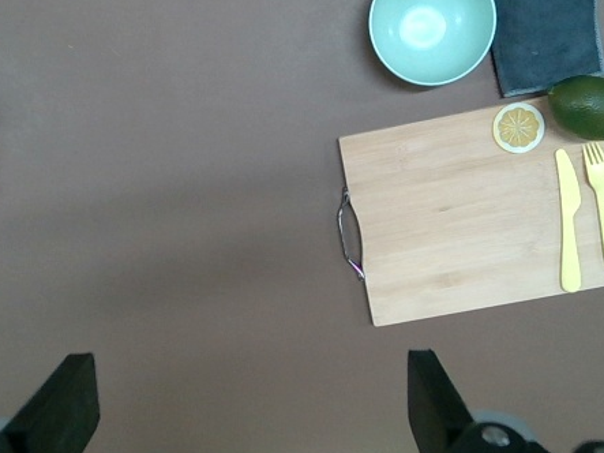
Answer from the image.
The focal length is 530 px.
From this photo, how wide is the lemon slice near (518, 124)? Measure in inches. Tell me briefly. The physical width of the lemon slice near (518, 124) comes out to 2.3 in.
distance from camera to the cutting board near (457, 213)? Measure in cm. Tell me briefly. The cutting board near (457, 213) sits 62.2 cm from the camera.
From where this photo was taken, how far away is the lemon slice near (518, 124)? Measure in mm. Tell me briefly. In this image, the depth of the lemon slice near (518, 124) is roughly 603 mm.
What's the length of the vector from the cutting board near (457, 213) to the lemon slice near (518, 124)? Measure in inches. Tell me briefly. The cutting board near (457, 213) and the lemon slice near (518, 124) are 4.9 in apart.
